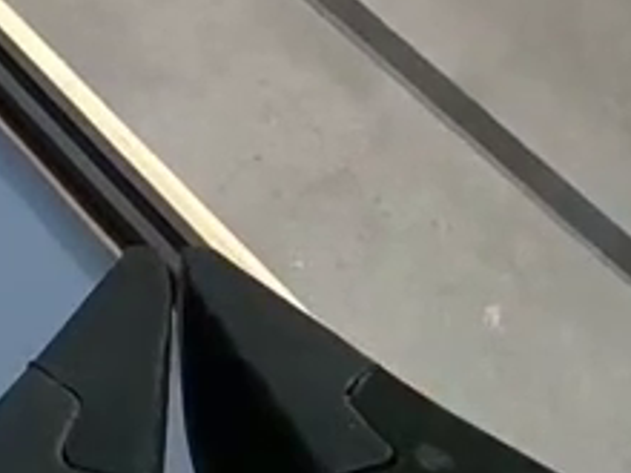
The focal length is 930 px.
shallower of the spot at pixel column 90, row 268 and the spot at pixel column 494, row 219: spot at pixel column 90, row 268
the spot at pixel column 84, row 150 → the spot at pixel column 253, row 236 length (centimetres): 109
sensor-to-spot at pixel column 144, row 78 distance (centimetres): 154
